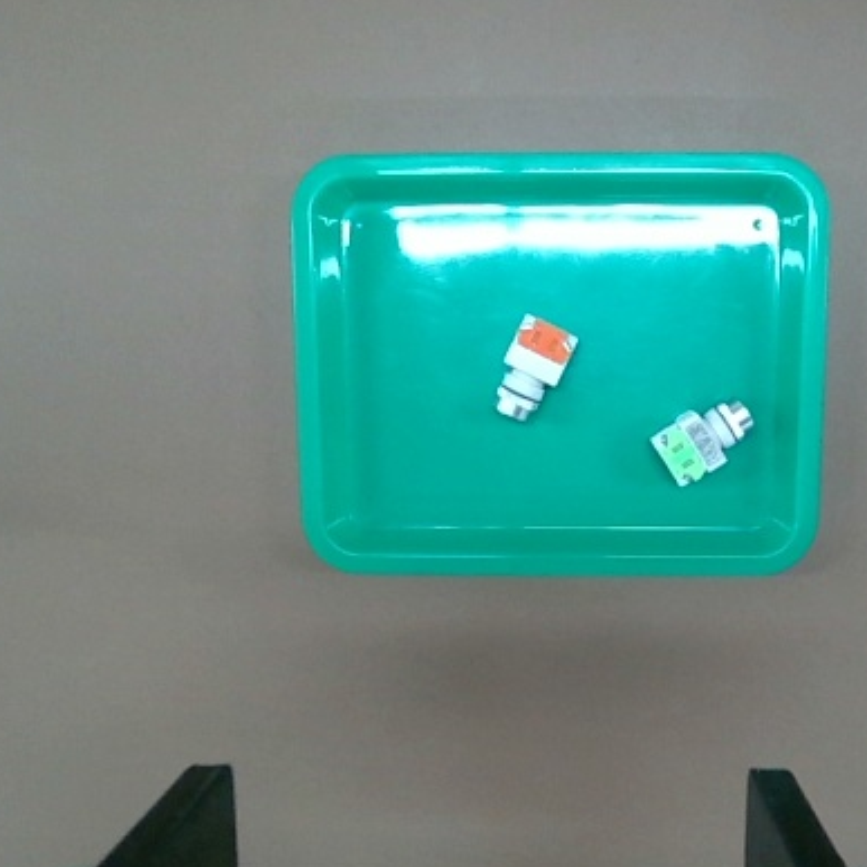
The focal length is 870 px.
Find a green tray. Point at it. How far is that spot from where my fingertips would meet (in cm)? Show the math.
Where the fingertips would meet: pixel (494, 788), depth ≈ 16.4 cm
Green tray: pixel (330, 361), depth ≈ 55.8 cm
Forward = object depth − fingertip depth = 55.8 − 16.4 = 39.4 cm
Right of the fingertips ≈ -13.0 cm
Down from the fingertips ≈ -12.5 cm
Straight-line distance = √(forward² + right² + down²) = √(39.4² + (-13.0)² + (-12.5)²) = 43.3 cm
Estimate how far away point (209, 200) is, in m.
0.563
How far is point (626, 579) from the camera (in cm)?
59.0
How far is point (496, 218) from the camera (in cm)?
56.1
